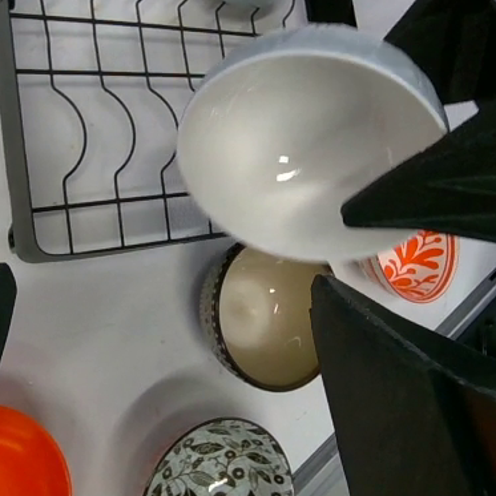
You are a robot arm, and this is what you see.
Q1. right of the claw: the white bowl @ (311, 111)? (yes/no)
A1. Yes.

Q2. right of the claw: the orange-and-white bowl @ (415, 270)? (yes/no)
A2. Yes.

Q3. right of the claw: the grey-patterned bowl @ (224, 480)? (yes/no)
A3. Yes.

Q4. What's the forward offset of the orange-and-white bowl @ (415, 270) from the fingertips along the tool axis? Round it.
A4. ~19 centimeters.

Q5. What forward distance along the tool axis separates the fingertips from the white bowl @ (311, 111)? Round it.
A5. ~9 centimeters.

